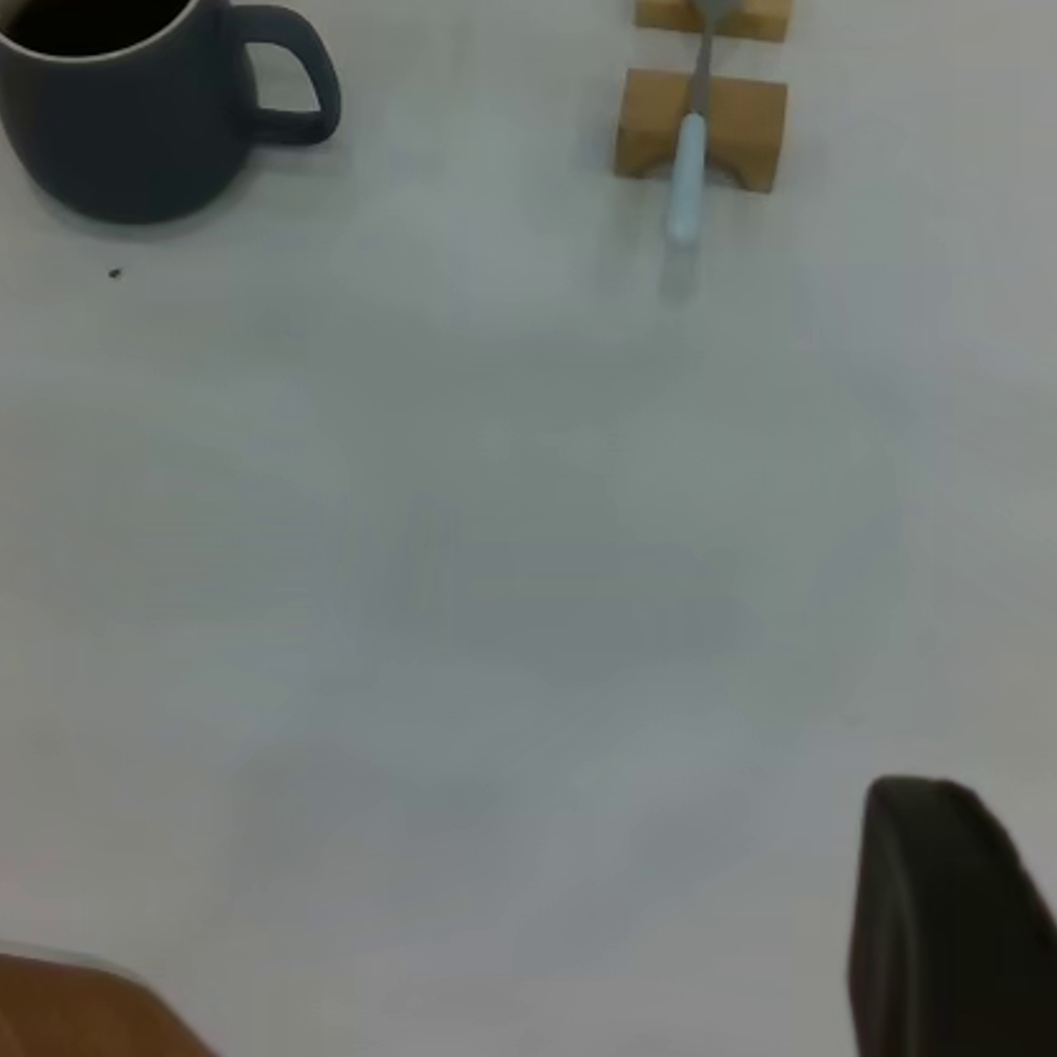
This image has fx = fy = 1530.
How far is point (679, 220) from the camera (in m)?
0.542
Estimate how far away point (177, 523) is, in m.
0.532
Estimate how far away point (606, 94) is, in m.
0.623
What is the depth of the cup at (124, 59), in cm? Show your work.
True size ~ 9.5 cm
Opposite edges: (3, 127), (231, 1)
Apparent size = sqrt((231 - 3)**2 + (127 - 1)**2) = 260 px
Depth = focal length * true size / apparent size = 1530 * 9.5 / 260 = 55.9 cm
